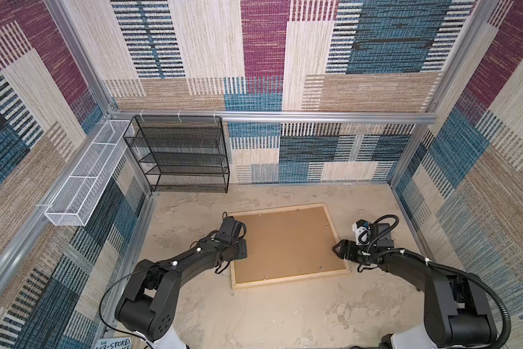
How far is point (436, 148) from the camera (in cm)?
96.5
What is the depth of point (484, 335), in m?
0.45
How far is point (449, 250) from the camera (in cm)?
91.5
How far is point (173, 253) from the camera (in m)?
1.01
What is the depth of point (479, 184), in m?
0.78
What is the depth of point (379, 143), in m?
1.12
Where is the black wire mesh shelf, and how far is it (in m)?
(174, 153), 1.124 m
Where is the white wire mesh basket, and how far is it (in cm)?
(105, 152), 87.3 cm
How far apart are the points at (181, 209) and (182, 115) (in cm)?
41.3
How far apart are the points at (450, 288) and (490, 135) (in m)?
0.54
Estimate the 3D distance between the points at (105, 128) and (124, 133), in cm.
9.3
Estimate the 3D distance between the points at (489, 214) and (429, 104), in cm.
46.2
